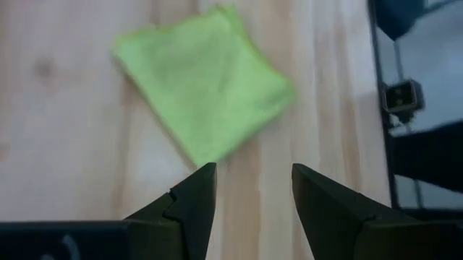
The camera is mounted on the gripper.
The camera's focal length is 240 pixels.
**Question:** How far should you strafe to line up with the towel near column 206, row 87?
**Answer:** Left 4.0 cm.

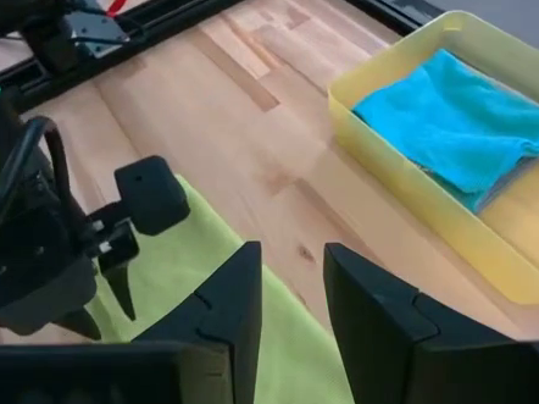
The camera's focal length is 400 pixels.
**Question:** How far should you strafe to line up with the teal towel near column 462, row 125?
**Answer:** Right 17.8 cm.

